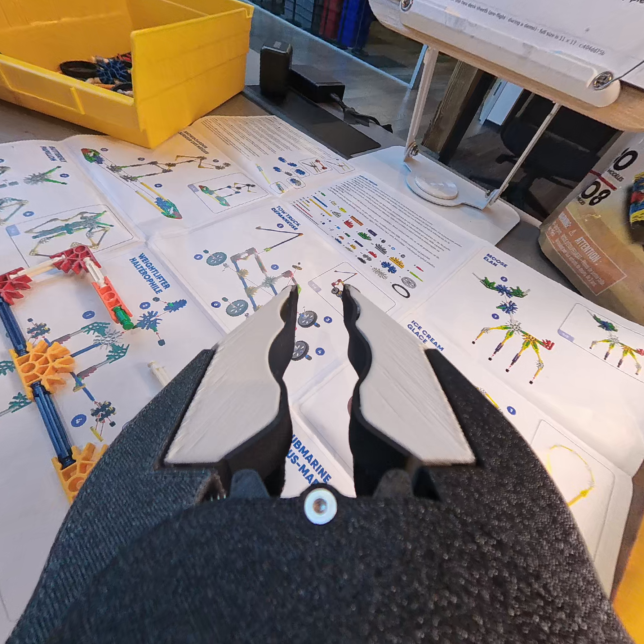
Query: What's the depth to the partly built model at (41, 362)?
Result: Maybe 17.1 cm.
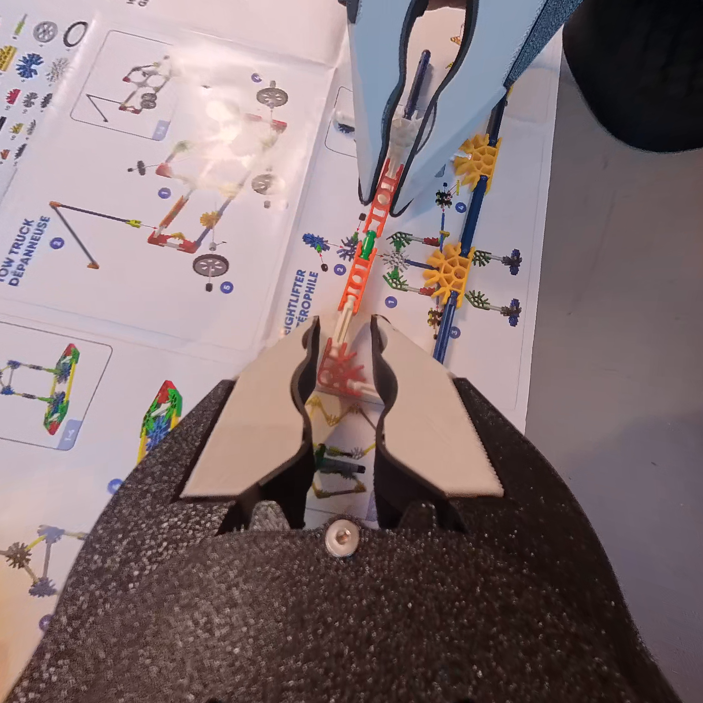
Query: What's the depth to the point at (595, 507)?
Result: Maybe 15.1 cm.
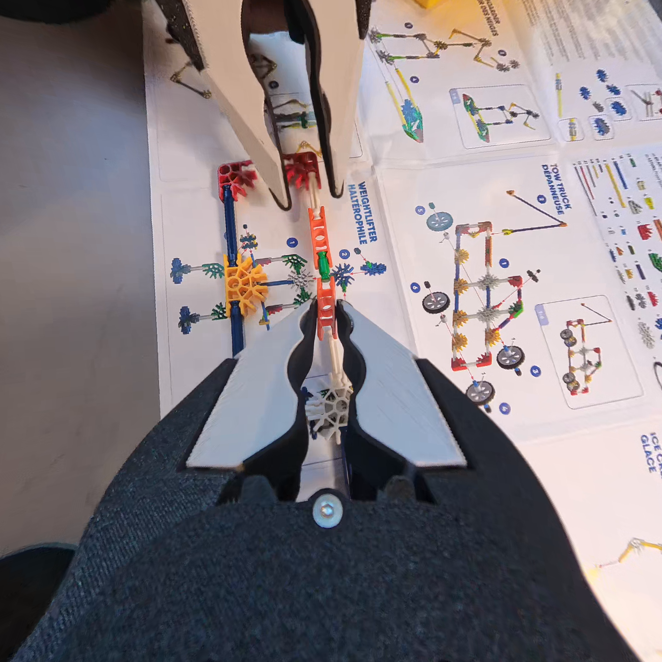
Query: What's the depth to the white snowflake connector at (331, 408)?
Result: Maybe 15.6 cm.
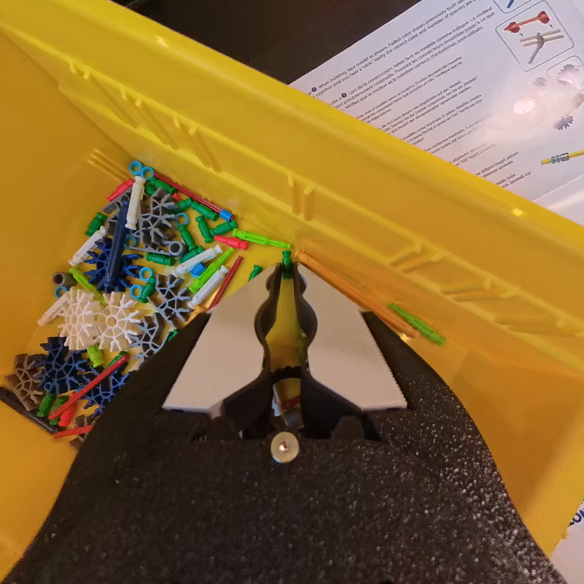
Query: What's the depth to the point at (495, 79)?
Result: Maybe 14.9 cm.
